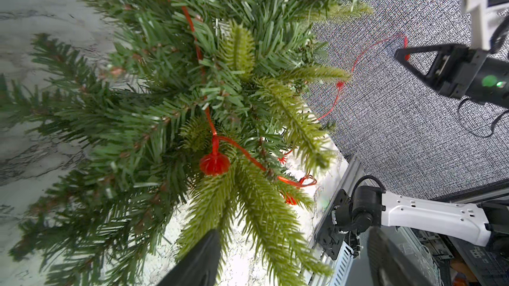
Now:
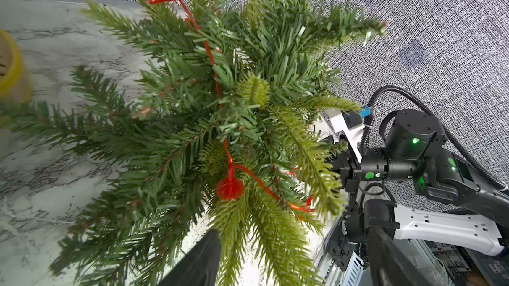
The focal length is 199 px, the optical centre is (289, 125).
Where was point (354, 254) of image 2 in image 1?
[344, 243]
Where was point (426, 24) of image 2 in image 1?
[410, 15]
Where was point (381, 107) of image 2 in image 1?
[368, 99]
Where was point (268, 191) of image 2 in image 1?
[255, 162]
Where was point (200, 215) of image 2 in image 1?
[183, 197]
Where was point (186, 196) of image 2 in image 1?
[166, 174]
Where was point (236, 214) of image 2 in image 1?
[221, 191]
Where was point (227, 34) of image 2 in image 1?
[208, 1]
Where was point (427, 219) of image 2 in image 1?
[413, 205]
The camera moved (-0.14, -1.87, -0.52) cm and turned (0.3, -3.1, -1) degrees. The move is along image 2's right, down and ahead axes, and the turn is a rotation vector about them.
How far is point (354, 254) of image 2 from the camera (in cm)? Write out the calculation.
In image 1: (344, 243)
Lens distortion: small, but non-square pixels can throw off triangulation
Depth by eye ≈ 53.1 cm
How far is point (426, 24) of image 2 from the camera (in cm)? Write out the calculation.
In image 1: (410, 15)
Lens distortion: small, but non-square pixels can throw off triangulation
Depth by eye ≈ 55.9 cm
